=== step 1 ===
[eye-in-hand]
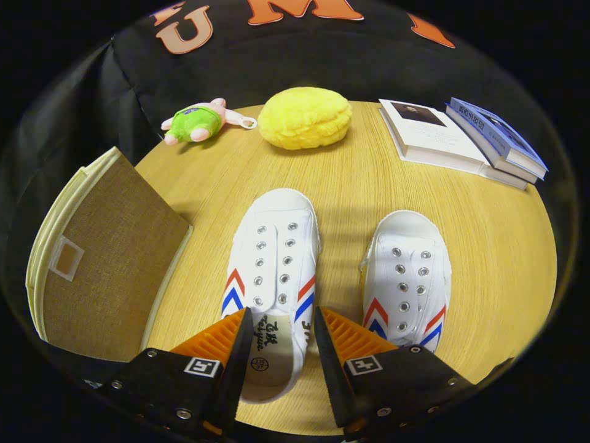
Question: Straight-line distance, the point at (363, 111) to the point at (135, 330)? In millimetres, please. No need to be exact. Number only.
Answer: 660

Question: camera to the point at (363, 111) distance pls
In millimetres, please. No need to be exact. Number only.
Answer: 411

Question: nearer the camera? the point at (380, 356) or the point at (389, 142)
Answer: point at (380, 356)

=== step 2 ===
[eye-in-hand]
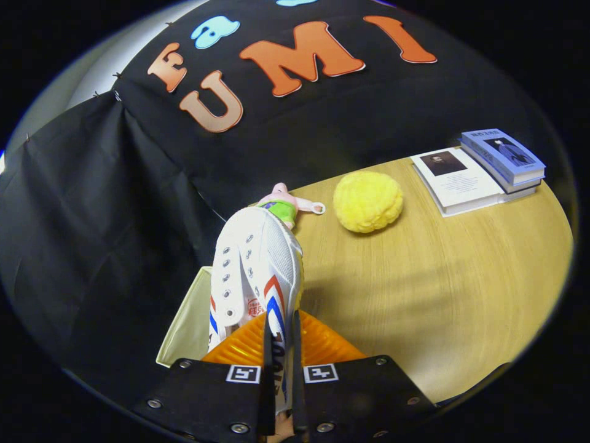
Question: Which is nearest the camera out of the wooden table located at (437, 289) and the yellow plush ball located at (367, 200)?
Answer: wooden table

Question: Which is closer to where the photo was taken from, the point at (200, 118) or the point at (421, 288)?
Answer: point at (421, 288)

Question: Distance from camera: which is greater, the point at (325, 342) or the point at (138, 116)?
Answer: point at (138, 116)

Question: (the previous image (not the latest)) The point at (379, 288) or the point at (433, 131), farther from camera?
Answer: point at (433, 131)

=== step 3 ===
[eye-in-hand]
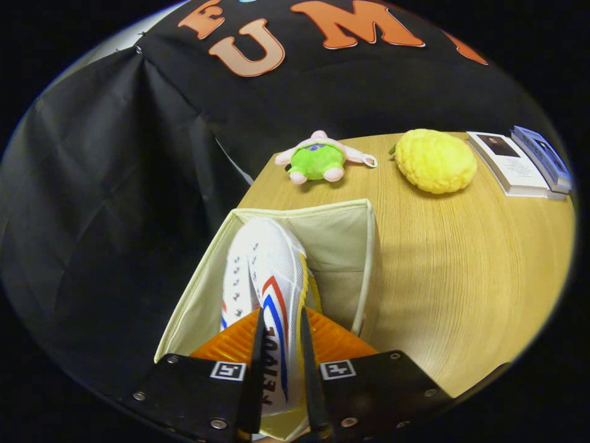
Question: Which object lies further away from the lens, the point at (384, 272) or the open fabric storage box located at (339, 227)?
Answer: point at (384, 272)

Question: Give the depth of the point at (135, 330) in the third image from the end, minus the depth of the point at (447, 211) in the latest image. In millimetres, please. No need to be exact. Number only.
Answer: -146

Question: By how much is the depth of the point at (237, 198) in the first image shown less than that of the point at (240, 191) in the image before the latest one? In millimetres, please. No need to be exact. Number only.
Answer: 722

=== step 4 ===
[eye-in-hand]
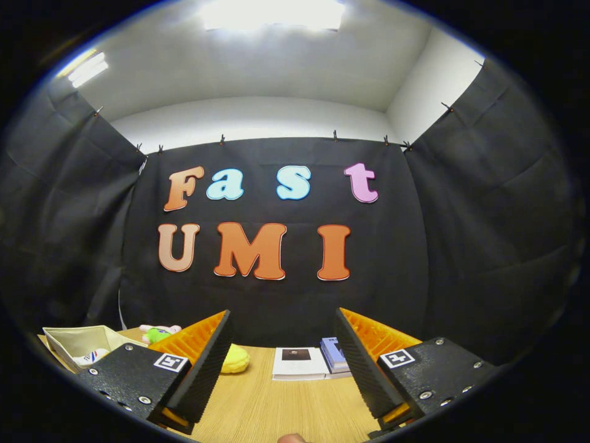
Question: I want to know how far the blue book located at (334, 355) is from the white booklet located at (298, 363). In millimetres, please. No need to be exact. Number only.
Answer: 139

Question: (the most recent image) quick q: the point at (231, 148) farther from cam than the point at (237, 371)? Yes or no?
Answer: yes

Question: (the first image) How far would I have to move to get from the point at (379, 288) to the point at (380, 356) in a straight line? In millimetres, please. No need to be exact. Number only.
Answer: 78

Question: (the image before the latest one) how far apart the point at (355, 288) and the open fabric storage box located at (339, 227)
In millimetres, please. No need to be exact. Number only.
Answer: 131

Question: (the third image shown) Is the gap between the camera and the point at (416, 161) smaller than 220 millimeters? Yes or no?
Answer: no

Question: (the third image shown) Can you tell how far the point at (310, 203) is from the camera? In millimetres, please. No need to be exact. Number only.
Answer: 496

